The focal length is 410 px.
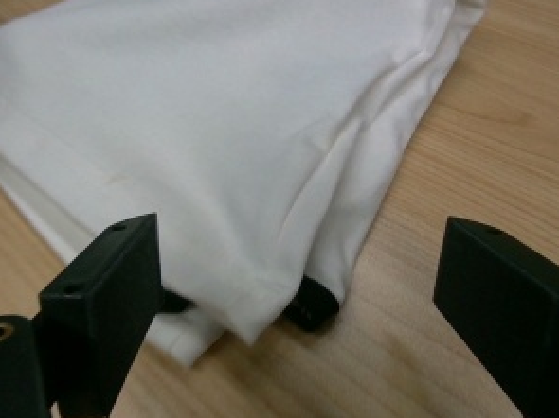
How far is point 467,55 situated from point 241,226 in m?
0.144

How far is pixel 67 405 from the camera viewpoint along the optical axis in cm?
6.6

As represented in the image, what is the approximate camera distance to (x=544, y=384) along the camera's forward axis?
0.068 meters

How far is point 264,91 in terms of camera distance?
16.2 centimetres

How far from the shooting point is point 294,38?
17.5cm

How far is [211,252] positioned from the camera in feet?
0.416

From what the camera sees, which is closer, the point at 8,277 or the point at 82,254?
the point at 82,254

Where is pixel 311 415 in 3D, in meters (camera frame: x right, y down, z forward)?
(0.009, 0.059, 0.117)

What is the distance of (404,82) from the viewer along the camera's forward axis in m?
0.172

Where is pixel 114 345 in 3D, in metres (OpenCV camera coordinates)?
(-0.029, 0.024, 0.070)

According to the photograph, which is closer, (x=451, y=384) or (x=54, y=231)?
(x=451, y=384)

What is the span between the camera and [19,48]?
0.172 m

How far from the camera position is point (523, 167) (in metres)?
0.162

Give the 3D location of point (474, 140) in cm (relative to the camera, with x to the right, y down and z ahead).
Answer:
(7.9, -2.8, 17.0)

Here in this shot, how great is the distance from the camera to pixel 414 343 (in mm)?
126

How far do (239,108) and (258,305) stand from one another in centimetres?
7.8

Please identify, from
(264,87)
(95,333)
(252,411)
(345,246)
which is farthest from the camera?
(264,87)

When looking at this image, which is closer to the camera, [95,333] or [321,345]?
[95,333]

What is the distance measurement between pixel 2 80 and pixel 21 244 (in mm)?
72

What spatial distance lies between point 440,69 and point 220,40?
9.4 cm

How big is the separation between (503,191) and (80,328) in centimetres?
14.9

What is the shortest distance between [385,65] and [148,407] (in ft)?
0.496

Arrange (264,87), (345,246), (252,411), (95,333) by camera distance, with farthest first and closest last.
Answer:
1. (264,87)
2. (345,246)
3. (252,411)
4. (95,333)
